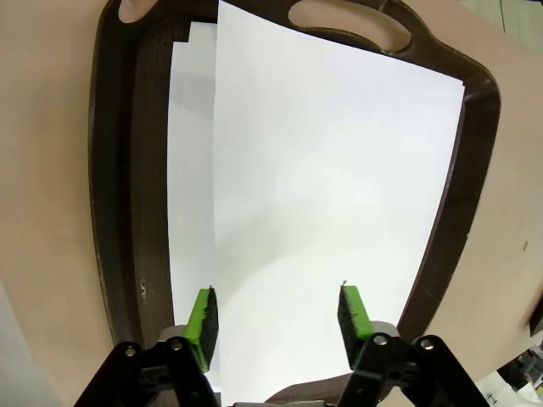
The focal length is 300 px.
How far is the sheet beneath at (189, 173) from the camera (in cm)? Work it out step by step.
Physical span ≈ 2.8 cm
Edge pixels: (167, 173), (212, 173)
Apparent span = 212 - 167 = 45 px
Depth = focal length × physical span / apparent span = 300 × 2.8 / 45 = 18.7 cm
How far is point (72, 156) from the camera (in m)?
0.158
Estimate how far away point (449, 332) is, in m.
0.358
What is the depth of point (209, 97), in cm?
17.0
